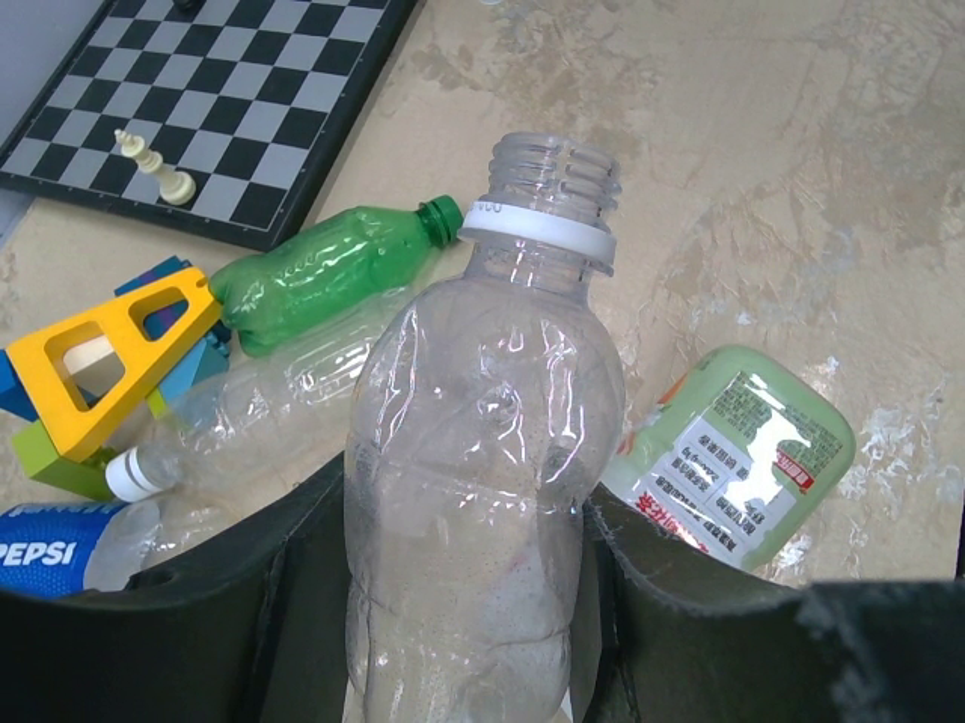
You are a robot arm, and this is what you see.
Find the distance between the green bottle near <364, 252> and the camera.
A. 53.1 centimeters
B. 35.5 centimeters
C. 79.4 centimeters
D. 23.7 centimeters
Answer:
B.
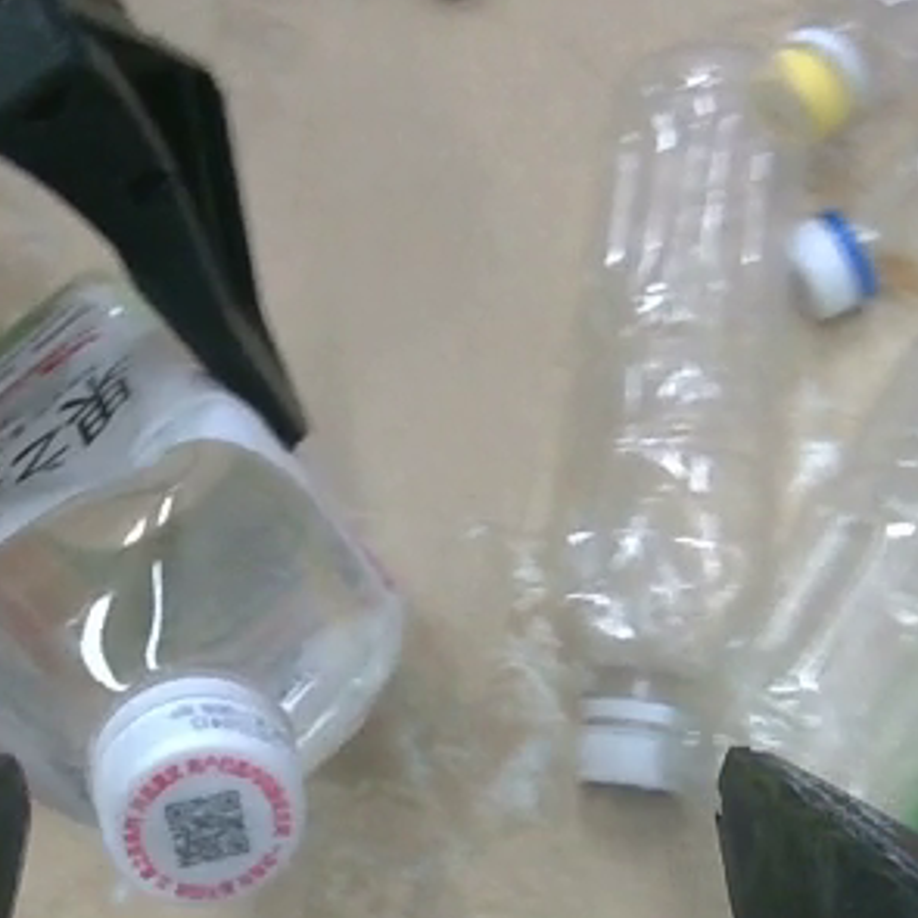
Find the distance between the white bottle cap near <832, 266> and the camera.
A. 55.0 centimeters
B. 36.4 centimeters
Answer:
B.
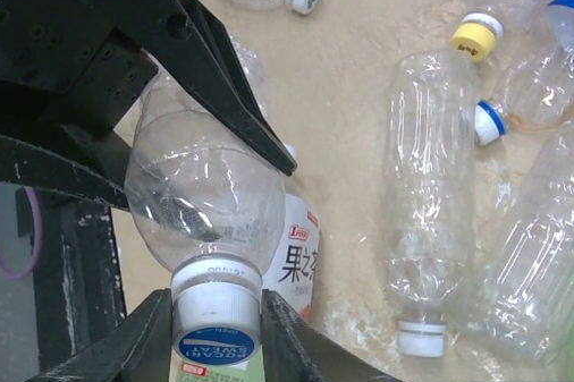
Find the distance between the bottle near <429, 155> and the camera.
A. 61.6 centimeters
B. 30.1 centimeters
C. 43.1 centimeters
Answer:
B.
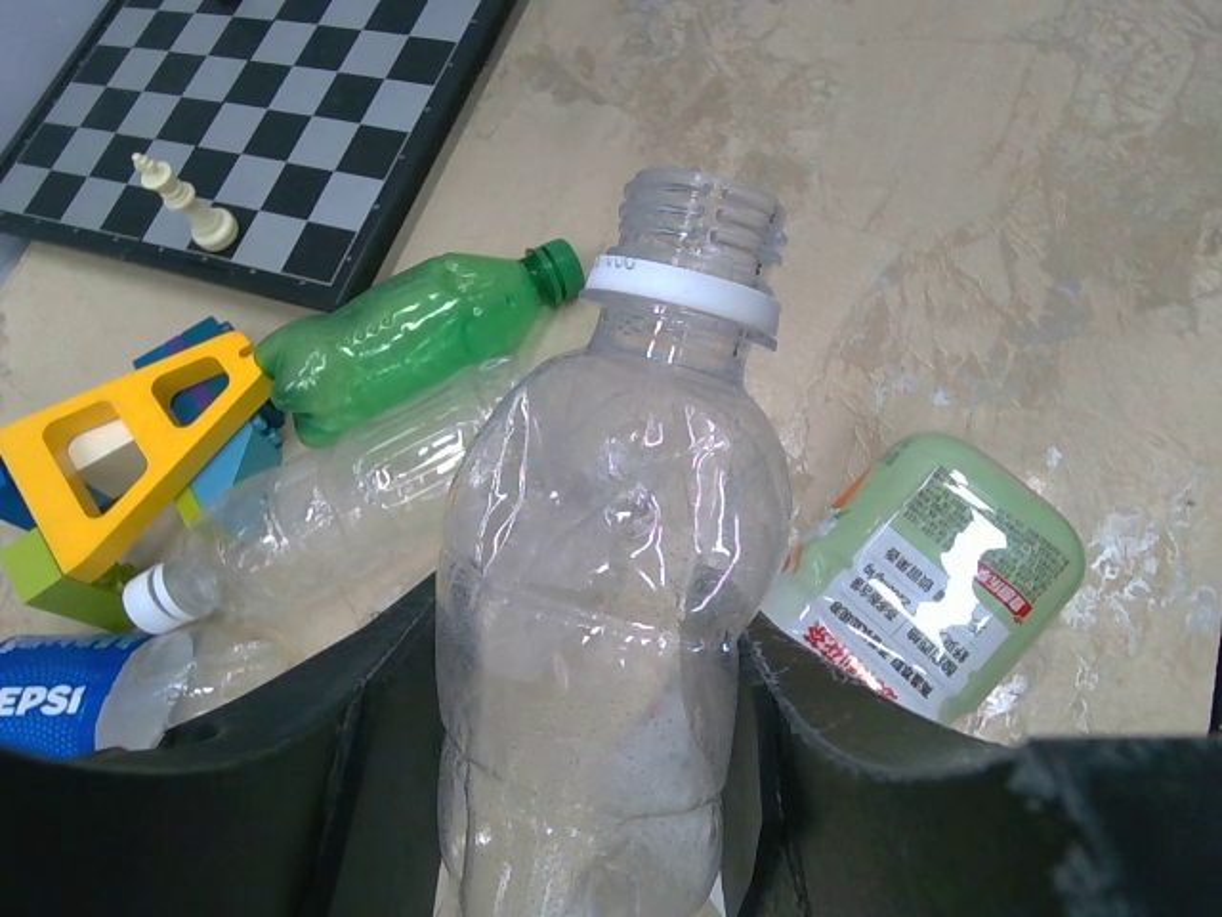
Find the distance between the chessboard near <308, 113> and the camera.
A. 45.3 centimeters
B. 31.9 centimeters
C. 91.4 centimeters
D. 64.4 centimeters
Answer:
A.
